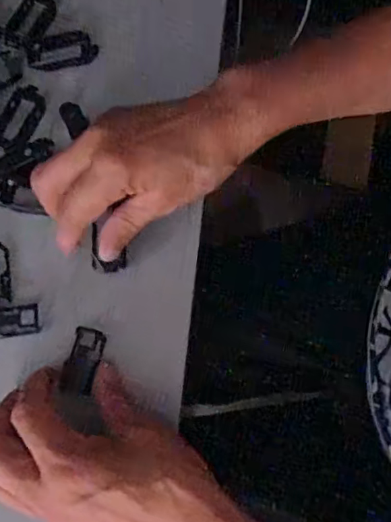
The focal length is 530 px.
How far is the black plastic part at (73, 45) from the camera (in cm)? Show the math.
Edges: (27, 59), (98, 46)
Physical size ≈ 5.4 cm
Apparent size = sqrt((98 - 27)^2 + (59 - 46)^2) = 72 px
Distance = focal length * physical size / apparent size = 530 * 5.4 / 72 = 39.8 cm
